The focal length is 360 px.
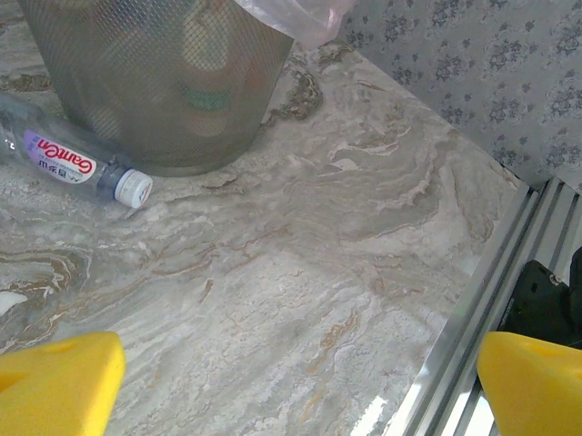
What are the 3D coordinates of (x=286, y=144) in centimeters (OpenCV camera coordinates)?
(-1.1, -9.1, 44.1)

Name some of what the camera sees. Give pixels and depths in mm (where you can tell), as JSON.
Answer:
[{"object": "aluminium rail", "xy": [496, 300], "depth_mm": 415}, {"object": "bin", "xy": [155, 82], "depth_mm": 275}, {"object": "clear purple-labelled bottle", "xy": [68, 163]}]

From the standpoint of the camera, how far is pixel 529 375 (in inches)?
2.90

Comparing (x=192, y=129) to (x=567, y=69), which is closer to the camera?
(x=192, y=129)

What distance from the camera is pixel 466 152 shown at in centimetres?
54.6

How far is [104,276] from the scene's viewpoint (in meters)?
0.299

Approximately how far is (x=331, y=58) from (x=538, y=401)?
57.7 cm

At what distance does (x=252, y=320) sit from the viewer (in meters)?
0.317

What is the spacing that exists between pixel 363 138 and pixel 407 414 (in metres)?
0.335

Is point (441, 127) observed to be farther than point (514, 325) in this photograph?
Yes

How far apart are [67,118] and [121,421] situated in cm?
28.3

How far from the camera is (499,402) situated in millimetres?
85

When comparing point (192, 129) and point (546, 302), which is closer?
point (192, 129)

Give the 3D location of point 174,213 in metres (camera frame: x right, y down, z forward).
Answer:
(-0.118, -0.005, 0.348)

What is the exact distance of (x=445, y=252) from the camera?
428 mm

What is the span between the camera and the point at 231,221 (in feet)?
1.189

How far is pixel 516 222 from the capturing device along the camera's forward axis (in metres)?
0.504

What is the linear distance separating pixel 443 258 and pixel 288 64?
347 mm
